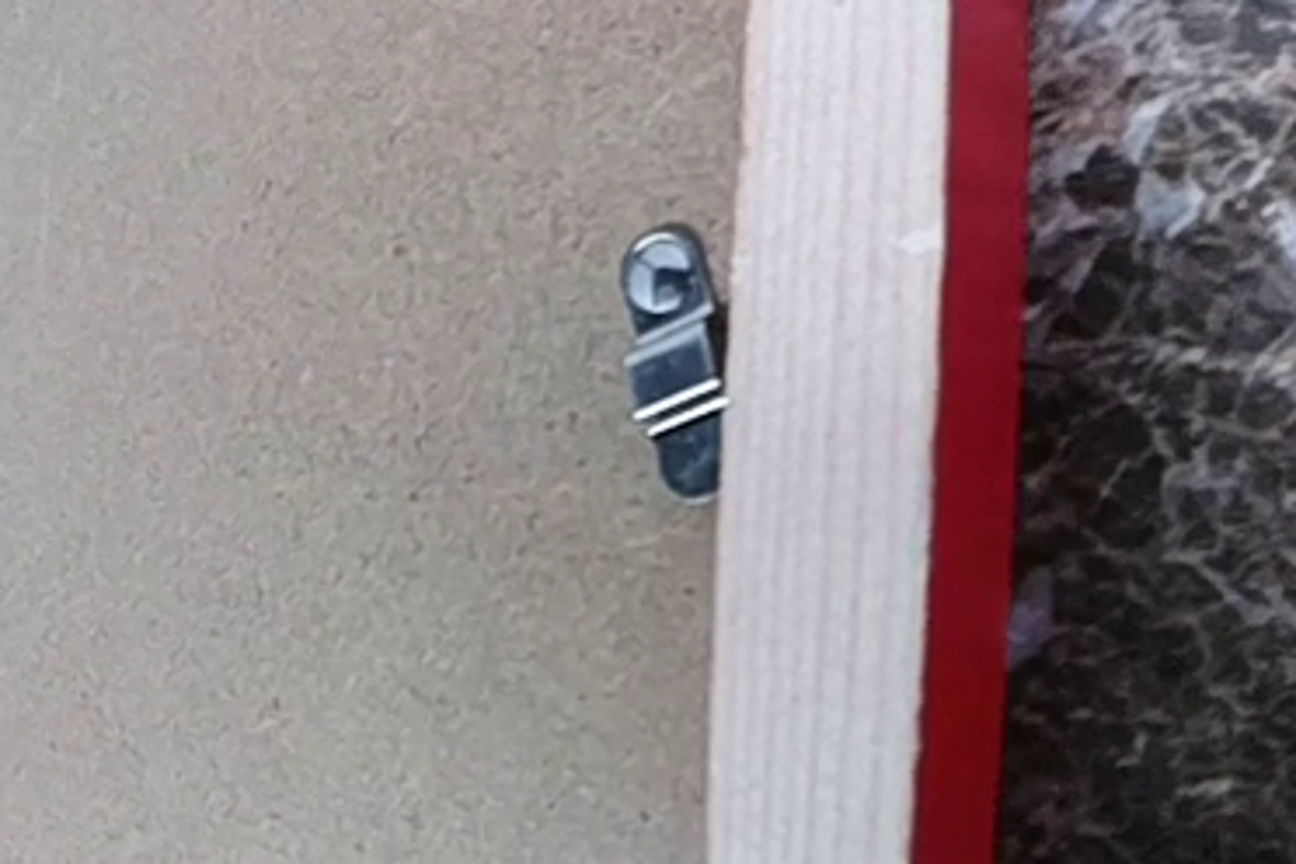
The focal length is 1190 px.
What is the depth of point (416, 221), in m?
0.114
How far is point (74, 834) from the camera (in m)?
0.148
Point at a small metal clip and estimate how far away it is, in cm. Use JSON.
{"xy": [681, 398], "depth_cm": 10.0}
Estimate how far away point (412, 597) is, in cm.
11.6
